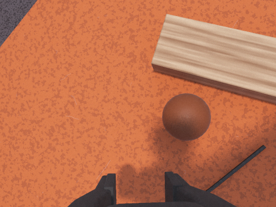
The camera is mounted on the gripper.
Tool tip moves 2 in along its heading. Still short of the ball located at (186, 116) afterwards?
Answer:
no
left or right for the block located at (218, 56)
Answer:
I'd say right.
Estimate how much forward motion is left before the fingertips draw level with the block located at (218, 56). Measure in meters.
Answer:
Approximately 0.030 m.
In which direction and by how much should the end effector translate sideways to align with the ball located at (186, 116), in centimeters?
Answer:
It's 3.9 cm right.
